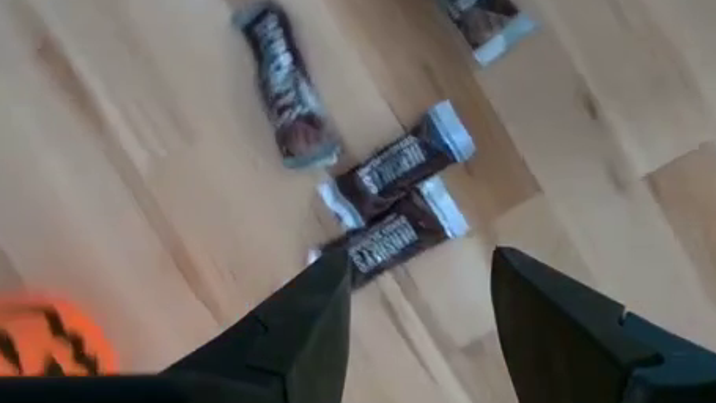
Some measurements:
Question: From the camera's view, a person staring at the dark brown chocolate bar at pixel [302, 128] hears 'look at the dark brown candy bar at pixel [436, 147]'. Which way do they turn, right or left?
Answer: right

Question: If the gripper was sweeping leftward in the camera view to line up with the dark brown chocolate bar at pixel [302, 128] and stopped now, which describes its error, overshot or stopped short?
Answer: stopped short

